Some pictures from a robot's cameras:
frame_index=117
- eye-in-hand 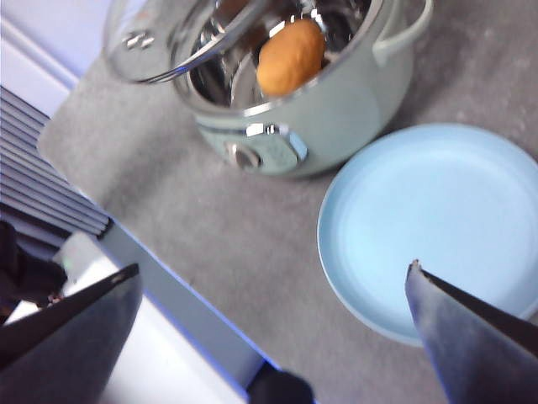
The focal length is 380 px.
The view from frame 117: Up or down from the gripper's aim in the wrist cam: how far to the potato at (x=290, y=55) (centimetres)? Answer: 7.0 up
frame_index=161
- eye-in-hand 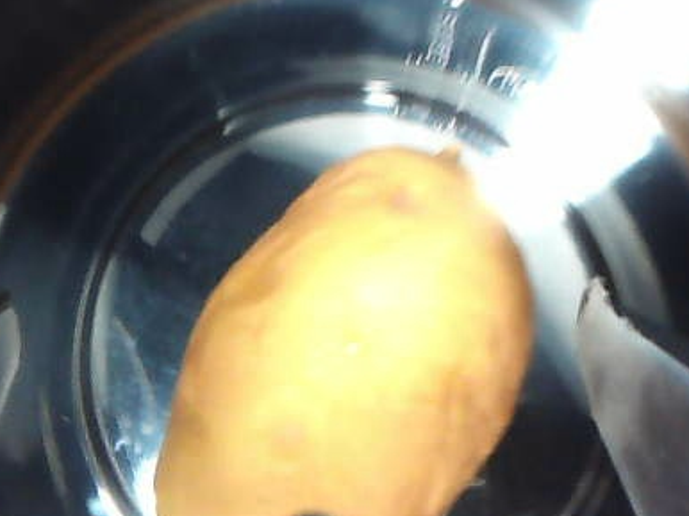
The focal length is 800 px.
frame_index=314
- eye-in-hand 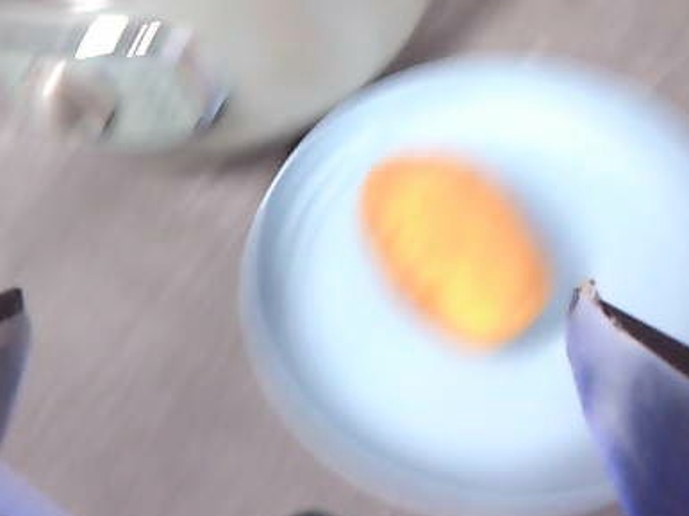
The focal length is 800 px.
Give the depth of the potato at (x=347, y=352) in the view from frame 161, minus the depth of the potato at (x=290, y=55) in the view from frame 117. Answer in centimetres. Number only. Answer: -25.5
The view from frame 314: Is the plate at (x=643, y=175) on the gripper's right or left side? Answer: right
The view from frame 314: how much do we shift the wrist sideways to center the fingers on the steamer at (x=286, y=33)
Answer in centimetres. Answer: 0.5 to the left
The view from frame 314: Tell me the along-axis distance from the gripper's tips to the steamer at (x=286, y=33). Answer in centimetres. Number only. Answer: 21.8
